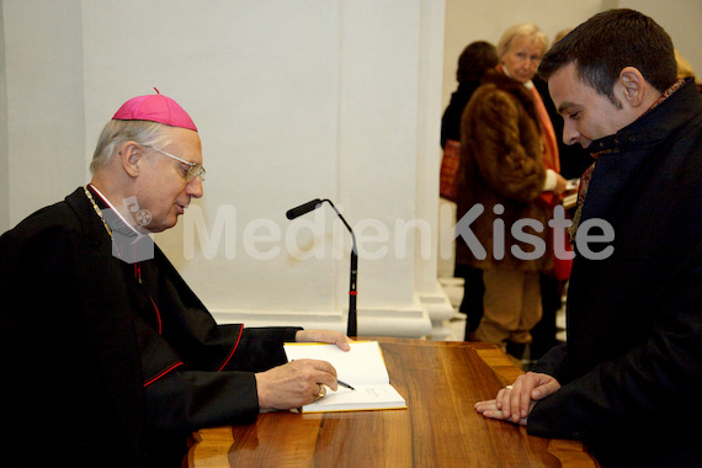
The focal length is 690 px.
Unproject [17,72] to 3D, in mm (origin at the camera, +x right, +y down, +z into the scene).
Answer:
(-1687, -820, 3500)

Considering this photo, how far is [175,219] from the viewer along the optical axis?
7.63 feet

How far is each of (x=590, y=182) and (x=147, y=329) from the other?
1.33 meters

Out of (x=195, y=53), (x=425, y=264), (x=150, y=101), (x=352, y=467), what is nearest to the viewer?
(x=352, y=467)

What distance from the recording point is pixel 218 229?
3507mm

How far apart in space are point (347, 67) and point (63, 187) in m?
1.59

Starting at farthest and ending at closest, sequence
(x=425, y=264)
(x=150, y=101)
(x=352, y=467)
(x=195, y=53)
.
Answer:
(x=425, y=264), (x=195, y=53), (x=150, y=101), (x=352, y=467)

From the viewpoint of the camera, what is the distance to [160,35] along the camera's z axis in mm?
3372

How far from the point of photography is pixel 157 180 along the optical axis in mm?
2194

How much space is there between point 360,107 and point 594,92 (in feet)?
5.76

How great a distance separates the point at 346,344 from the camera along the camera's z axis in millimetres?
2398

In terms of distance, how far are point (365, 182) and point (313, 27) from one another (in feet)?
2.64

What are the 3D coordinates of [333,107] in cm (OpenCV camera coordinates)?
(-9, -62, 340)

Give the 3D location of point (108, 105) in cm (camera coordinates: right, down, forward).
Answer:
(-120, -64, 342)

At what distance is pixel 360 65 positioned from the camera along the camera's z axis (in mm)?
3437

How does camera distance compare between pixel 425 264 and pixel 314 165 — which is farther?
pixel 425 264

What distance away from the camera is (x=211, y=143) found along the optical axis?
344cm

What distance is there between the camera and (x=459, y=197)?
4.69 m

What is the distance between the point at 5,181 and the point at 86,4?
3.34 feet

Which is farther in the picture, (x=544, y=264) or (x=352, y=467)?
(x=544, y=264)

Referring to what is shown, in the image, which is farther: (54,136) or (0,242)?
(54,136)

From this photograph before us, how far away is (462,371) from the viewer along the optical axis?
2.36 meters

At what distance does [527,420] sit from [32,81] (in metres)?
2.96
